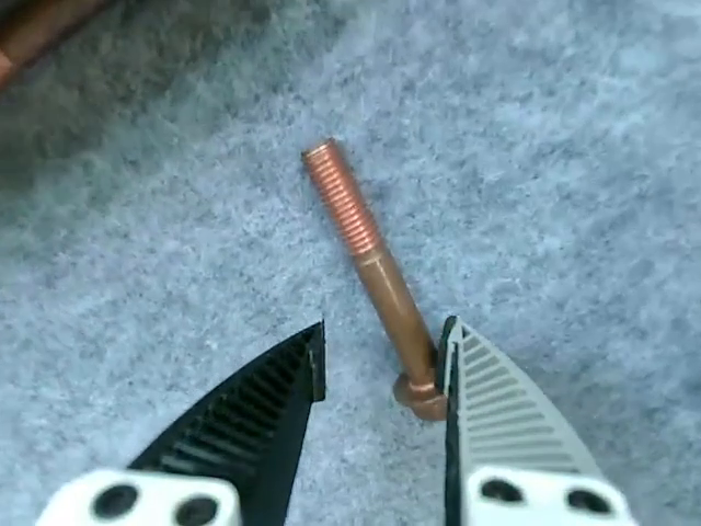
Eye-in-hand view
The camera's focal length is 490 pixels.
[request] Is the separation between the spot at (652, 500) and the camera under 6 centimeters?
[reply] no
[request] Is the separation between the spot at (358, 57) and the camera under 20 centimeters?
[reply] yes
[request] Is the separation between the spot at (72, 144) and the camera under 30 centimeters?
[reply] yes
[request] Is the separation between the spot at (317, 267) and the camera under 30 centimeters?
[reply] yes
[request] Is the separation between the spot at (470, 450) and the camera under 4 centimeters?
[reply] no
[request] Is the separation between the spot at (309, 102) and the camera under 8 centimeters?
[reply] no
